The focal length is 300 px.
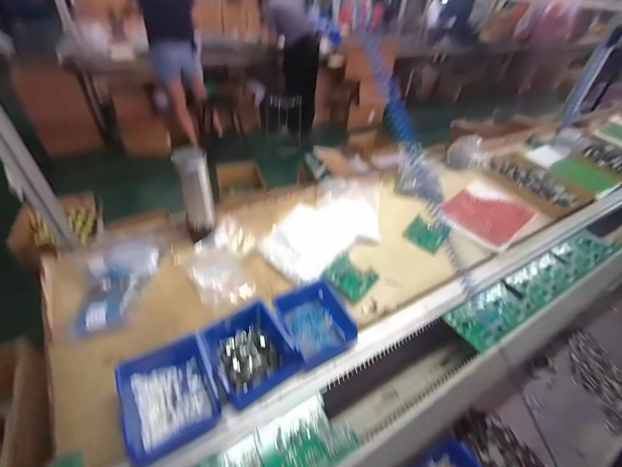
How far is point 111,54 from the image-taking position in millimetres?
2094

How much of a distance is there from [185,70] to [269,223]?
2.025m

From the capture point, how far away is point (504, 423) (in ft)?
1.656

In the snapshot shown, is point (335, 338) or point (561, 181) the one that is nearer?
point (335, 338)

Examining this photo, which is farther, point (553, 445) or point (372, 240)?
point (372, 240)

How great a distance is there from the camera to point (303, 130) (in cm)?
268.6

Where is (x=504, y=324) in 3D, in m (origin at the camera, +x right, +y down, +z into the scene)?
(0.391, 0.185, 0.602)

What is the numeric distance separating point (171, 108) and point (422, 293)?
2416mm

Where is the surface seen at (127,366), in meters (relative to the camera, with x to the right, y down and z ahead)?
(-0.281, 0.204, 0.456)

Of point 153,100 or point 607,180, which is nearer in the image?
point 607,180

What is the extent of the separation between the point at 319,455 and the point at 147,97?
2.587 meters

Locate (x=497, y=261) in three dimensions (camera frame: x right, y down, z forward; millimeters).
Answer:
(471, 71, 753)

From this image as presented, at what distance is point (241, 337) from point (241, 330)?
0.51 inches

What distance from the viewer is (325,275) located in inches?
25.54

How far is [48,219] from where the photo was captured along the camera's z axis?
74.8cm

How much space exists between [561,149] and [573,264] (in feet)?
2.466

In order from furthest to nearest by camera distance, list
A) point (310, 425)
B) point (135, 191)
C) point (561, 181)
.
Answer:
1. point (135, 191)
2. point (561, 181)
3. point (310, 425)

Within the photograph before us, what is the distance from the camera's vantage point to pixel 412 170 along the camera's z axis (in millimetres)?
917

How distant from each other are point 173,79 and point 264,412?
2.465 metres

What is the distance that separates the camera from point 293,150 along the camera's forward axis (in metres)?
2.791

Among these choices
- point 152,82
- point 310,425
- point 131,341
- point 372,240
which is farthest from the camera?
point 152,82

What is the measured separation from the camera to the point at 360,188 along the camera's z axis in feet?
2.727

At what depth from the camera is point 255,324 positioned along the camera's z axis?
21.84 inches
